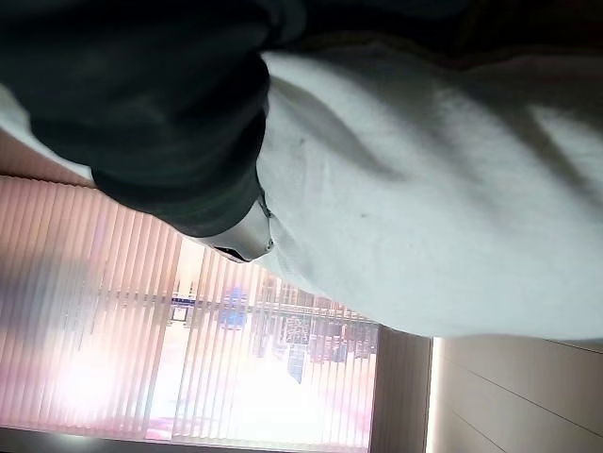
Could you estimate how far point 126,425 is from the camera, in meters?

Depth: 1.49 meters.

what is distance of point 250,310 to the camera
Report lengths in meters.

Close to 1.60 meters.

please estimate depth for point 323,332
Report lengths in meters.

Approximately 1.62 meters.

